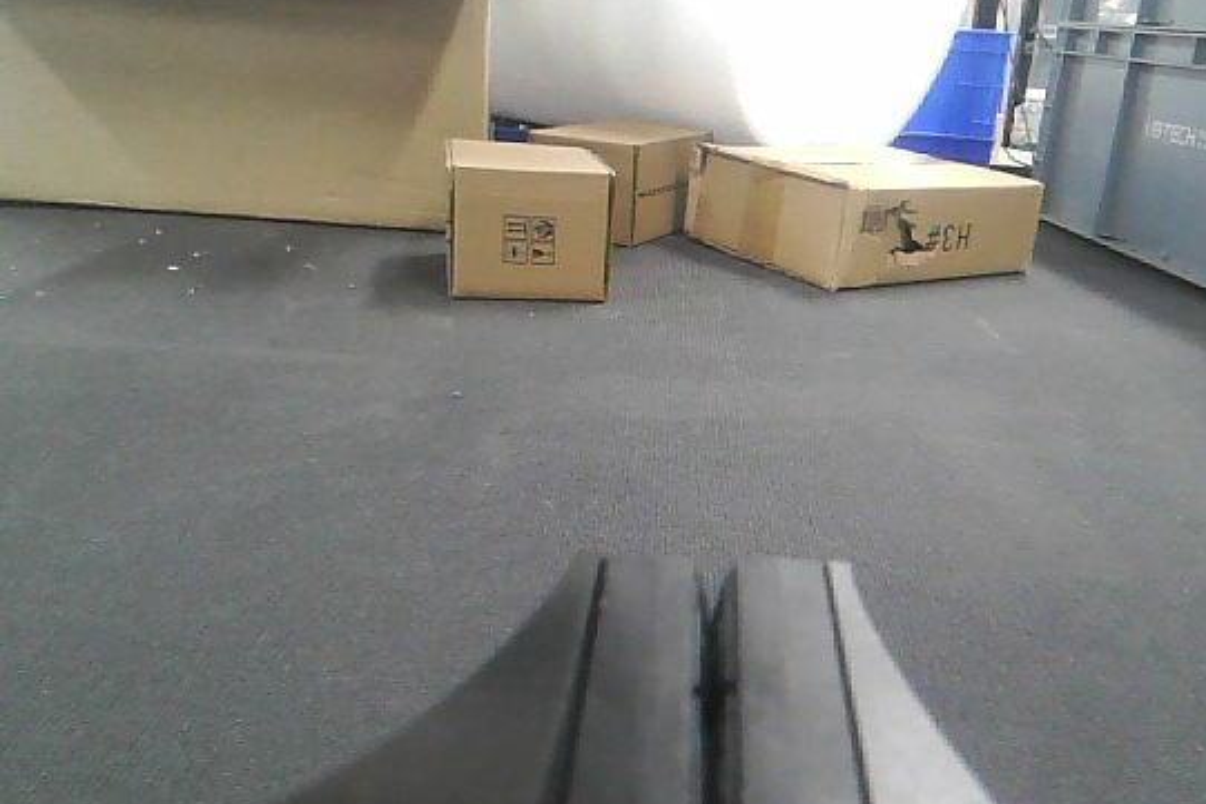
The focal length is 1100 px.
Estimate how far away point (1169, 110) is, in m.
1.046
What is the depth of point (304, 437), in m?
0.532
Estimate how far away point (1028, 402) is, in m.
0.678
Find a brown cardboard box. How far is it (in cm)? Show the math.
Position in the image: (527, 203)
Opposite edges: (452, 219), (608, 221)
Size in the image = sqrt((608 - 452)^2 + (221 - 219)^2) = 156 px
Real size ≈ 10.8 cm
Depth = focal length * real size / size in the image = 1100 * 10.8 / 156 = 76.2 cm
